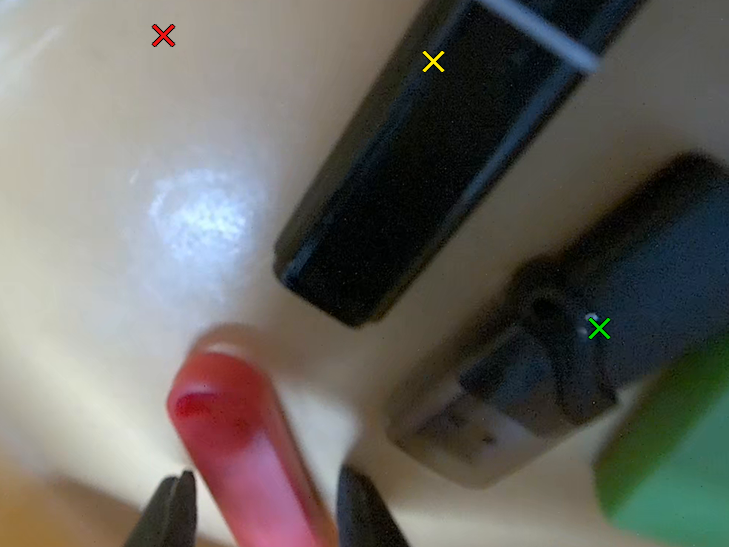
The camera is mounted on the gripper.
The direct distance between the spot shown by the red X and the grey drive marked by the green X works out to 6.6cm.
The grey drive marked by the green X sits 7.5cm from the camera.
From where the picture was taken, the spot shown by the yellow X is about 5.7cm away.
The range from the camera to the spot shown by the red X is 5.6cm.
